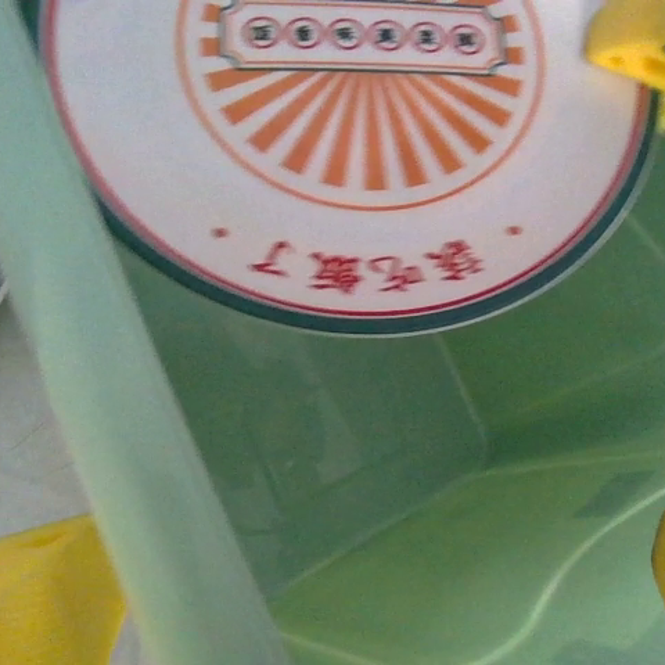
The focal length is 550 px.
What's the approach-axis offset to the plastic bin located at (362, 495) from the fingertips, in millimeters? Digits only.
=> 153
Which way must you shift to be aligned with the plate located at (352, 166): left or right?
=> left
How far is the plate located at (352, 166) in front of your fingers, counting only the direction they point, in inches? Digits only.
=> 3.4
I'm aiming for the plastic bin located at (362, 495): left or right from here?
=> left
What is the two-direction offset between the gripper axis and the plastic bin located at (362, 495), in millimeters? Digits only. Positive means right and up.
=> (-15, -130)
